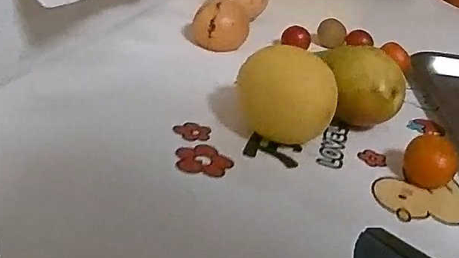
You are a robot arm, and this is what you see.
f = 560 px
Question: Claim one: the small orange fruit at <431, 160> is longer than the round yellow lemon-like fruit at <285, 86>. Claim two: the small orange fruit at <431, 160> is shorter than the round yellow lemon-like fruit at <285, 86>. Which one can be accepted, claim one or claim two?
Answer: Claim two.

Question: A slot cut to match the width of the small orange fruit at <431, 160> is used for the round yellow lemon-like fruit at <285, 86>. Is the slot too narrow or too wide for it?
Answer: Too narrow.

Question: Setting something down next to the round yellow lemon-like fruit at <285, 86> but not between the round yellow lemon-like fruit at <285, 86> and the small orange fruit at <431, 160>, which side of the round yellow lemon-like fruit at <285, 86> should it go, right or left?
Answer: Left.

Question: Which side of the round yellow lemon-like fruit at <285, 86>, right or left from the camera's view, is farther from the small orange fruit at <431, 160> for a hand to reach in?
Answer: Left.

